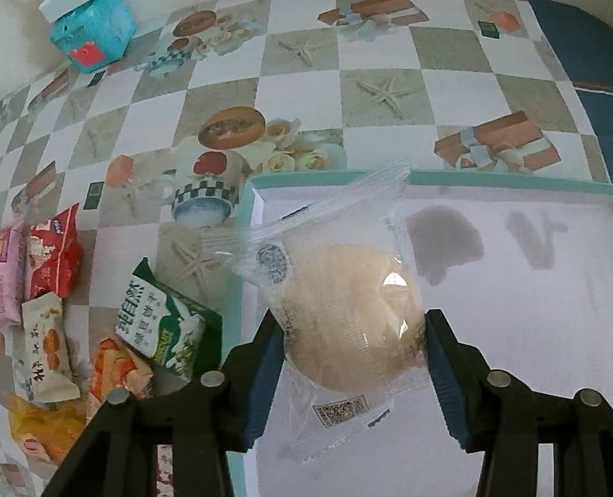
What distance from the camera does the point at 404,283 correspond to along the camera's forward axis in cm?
10.7

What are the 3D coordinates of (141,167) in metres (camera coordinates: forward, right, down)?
(0.233, -0.134, -0.062)

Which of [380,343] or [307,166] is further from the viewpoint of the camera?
[307,166]

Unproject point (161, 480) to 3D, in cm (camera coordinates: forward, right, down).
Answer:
(14.6, -9.3, 14.0)

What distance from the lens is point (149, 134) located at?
9.53 inches

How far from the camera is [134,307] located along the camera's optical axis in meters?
0.178

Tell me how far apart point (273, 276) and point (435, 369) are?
6.5cm

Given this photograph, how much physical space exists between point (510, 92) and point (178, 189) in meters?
0.270

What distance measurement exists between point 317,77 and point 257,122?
0.060 metres

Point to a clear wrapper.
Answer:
(353,318)

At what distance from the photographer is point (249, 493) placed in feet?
0.500

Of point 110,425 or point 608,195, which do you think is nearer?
point 110,425

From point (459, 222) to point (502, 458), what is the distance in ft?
0.525

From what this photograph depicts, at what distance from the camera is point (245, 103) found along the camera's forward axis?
234 millimetres

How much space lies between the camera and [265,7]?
0.267m

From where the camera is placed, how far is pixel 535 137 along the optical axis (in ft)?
0.627

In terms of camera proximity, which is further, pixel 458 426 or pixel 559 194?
pixel 559 194

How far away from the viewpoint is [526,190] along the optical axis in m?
0.172
